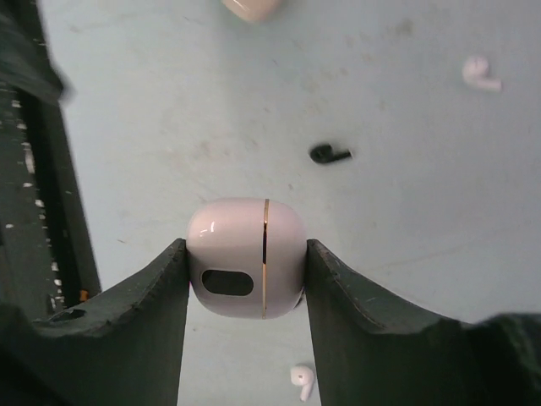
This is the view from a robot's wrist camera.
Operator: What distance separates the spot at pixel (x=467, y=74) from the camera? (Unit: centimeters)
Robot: 27.0 cm
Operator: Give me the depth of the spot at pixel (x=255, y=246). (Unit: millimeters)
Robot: 123 mm
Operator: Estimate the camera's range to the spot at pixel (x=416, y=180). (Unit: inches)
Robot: 11.0 in
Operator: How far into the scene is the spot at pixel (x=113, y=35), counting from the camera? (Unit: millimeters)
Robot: 271 mm
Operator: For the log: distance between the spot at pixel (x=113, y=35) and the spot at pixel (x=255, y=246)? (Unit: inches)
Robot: 9.3 in
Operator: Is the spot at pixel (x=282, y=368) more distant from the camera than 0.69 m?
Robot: no
